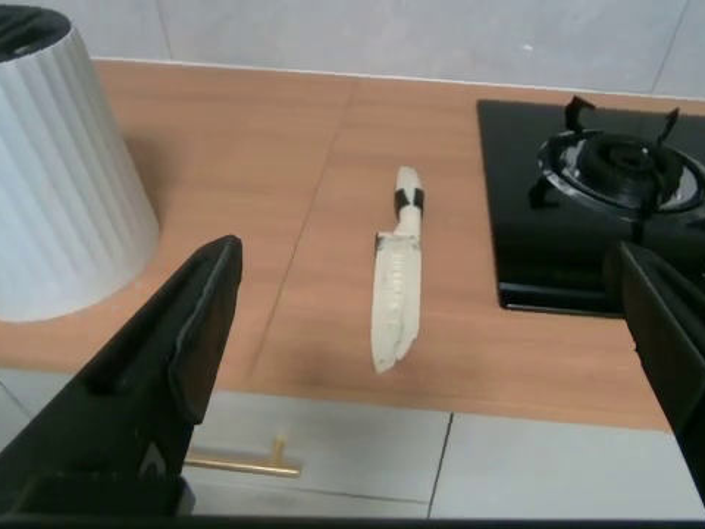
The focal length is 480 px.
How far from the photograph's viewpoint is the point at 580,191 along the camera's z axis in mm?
511

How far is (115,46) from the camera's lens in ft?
2.754

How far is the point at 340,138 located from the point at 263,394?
0.348 m

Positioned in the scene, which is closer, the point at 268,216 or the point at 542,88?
the point at 268,216

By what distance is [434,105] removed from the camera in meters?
0.659

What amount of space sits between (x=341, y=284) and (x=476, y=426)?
0.163 m

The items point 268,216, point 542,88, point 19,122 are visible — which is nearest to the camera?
point 19,122

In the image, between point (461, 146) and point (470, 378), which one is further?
point (461, 146)

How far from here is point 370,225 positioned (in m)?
0.480

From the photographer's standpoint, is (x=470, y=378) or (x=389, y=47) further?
(x=389, y=47)

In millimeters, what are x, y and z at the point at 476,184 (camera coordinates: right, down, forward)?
(139, -90, 527)

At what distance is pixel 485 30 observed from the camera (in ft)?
2.415

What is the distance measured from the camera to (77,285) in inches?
15.85

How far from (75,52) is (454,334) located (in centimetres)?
34.6

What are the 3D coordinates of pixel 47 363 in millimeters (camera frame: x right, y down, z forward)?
(-233, 76, 388)

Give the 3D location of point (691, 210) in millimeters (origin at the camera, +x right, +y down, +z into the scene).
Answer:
(365, -58, 486)

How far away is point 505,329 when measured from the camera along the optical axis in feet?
1.275

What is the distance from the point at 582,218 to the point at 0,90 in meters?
0.488

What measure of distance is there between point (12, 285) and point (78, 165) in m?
0.106

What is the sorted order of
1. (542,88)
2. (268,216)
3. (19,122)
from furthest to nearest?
1. (542,88)
2. (268,216)
3. (19,122)

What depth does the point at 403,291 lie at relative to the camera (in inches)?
15.88

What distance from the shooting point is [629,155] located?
534mm

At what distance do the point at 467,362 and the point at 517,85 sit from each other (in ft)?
1.925
